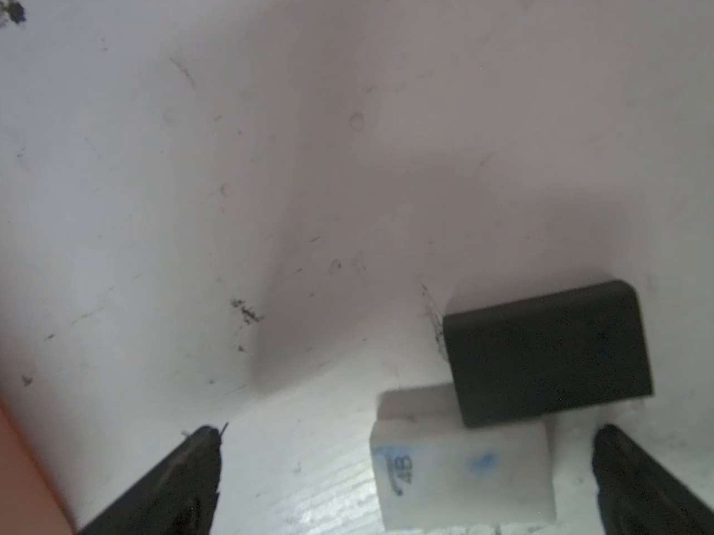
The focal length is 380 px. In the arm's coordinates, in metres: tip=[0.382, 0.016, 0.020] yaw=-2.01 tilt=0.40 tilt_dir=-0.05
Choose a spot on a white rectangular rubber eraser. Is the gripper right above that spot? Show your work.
White rectangular rubber eraser: pixel (460, 473)
Spot straight below the gripper: (409, 447)
Offset right in the picture ≈ 0.013 m
Offset up in the picture ≈ -0.006 m
Picture right, in the arm's axes = (cos(yaw), sin(yaw)) = (cos(-2.01), sin(-2.01)) = (-0.425, -0.905)
Picture up, in the arm's axes = (-sin(yaw), cos(yaw)) = (0.905, -0.425)
Move = offset right · picture right + offset up · picture up = 0.013 · (-0.425, -0.905) + (-0.006) · (0.905, -0.425) = (-0.011, -0.009) m
New position = tip + move = (0.382, 0.016) + (-0.011, -0.009) = (0.371, 0.007) m
Length of the move = √((-0.011)² + (-0.009)²) = 0.014 m
Lined up (within 0.02 m)? 0.014 < 0.02, so yes
